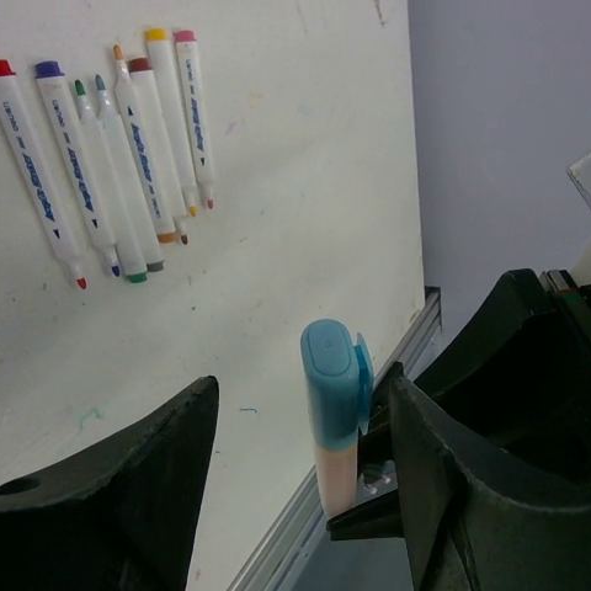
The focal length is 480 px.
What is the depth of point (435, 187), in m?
0.753
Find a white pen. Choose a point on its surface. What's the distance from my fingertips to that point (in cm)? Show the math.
Where the fingertips would meet: at (309, 378), depth ≈ 14.8 cm
White pen: at (53, 89), depth ≈ 22.9 cm
Ahead = object depth − fingertip depth = 22.9 − 14.8 = 8.1 cm
Right of the fingertips ≈ -12.8 cm
Down from the fingertips ≈ -12.6 cm
Distance = √(ahead² + right² + down²) = √(8.1² + (-12.8)² + (-12.6)²) = 19.7 cm
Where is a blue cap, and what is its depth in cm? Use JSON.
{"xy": [337, 368], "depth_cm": 13.4}
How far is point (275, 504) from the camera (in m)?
0.463
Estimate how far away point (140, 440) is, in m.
0.092
